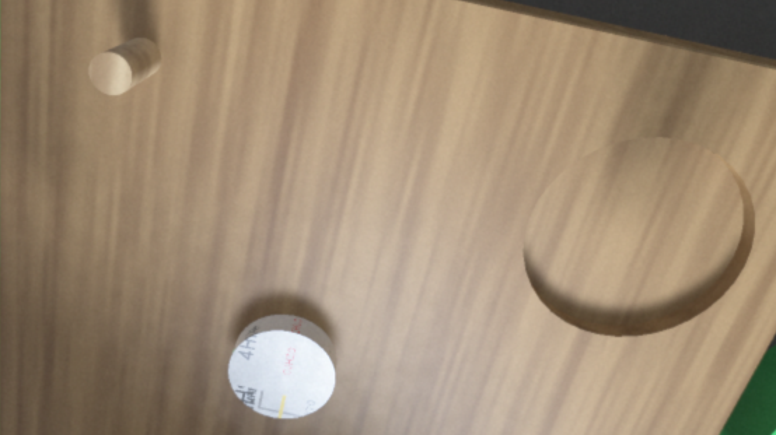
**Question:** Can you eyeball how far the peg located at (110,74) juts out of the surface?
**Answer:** 1.6 cm

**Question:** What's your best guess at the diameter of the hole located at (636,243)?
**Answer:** 4.7 cm

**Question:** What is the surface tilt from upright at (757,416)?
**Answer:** 0 deg

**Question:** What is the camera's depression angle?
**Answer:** 65 deg

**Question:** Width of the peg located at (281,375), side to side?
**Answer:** 2.4 cm

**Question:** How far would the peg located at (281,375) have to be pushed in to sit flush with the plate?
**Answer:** 0.6 cm

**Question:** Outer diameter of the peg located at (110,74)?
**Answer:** 0.8 cm

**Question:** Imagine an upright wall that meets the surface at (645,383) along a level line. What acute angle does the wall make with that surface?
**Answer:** 90 deg

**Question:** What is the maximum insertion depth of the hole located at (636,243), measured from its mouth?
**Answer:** 0.5 cm

